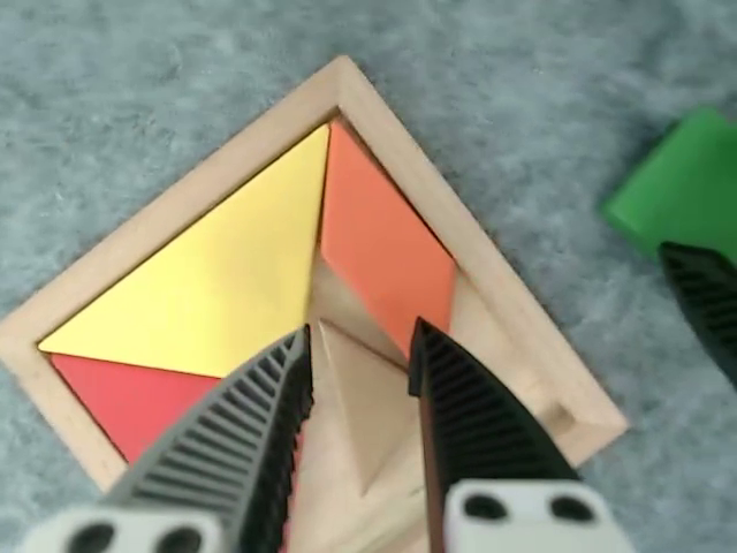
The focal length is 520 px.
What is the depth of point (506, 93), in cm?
13.2
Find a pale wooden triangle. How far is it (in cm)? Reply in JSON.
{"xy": [362, 409], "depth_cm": 13.2}
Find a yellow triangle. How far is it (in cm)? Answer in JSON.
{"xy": [220, 277], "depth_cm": 12.7}
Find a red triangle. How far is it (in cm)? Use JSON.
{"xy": [127, 398], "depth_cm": 13.0}
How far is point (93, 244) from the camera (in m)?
0.139
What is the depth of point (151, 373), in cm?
13.0
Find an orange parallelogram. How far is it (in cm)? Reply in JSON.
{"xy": [386, 248], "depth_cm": 12.8}
